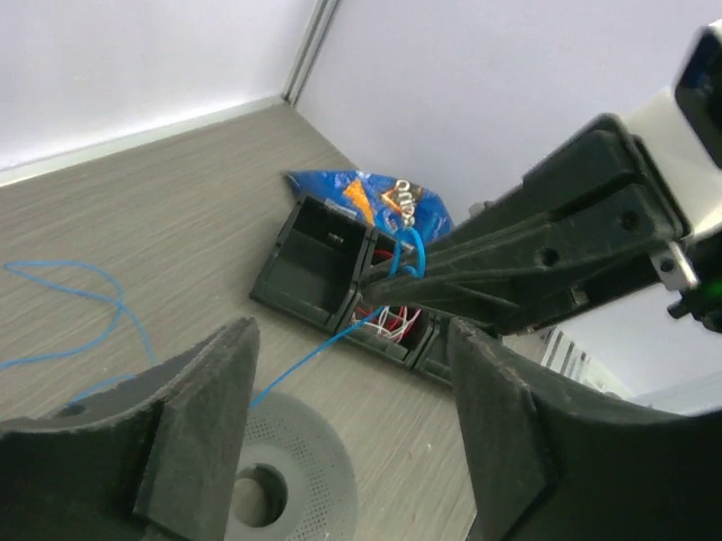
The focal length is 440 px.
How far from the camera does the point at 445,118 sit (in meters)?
0.791

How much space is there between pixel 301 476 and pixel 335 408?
136mm

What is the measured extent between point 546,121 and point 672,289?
0.612 m

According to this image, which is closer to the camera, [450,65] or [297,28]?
[450,65]

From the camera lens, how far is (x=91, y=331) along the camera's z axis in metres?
0.481

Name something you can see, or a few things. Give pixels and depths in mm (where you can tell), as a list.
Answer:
- grey spool [297, 482]: 425 mm
- strand [304, 362]

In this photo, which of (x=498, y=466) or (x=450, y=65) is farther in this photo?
(x=450, y=65)

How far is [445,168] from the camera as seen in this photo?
83.5 cm

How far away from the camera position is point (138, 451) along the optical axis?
6.8 cm

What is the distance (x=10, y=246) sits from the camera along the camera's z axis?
0.493 m

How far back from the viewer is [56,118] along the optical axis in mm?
566

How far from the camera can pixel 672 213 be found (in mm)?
165

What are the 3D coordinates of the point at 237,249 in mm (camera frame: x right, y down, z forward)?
(-178, -33, 634)

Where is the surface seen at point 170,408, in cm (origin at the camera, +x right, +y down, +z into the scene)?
(-3.4, 2.4, 7.9)

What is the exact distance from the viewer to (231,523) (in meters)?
0.383

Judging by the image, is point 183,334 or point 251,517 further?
point 183,334

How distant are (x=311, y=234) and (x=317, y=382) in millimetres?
242

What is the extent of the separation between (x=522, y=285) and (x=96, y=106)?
2.069ft
